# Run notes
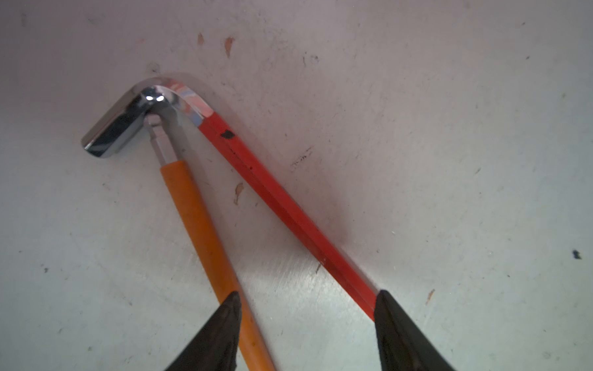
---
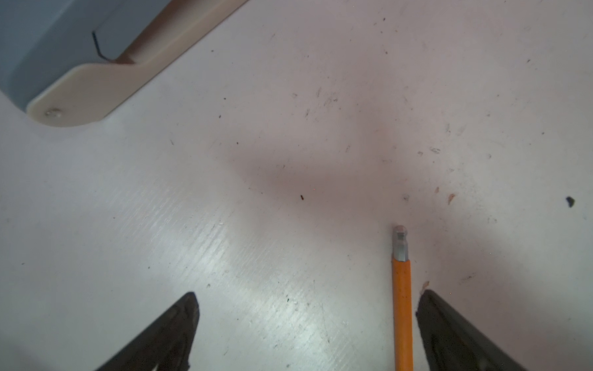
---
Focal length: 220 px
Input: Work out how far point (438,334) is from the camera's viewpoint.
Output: Its depth is about 75 mm.
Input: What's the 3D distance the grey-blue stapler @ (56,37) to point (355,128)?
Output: Roughly 149 mm.
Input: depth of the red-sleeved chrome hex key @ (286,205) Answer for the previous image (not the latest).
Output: It's 106 mm away.
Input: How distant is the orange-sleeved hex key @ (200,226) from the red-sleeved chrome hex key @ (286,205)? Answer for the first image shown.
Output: roughly 41 mm
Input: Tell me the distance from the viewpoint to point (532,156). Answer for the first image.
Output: About 116 mm from the camera.
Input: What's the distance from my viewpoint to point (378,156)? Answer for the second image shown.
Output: Roughly 152 mm from the viewpoint.
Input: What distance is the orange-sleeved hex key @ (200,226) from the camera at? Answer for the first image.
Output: 106 mm from the camera.
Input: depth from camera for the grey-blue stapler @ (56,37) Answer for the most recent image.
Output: Somewhere near 90 mm.
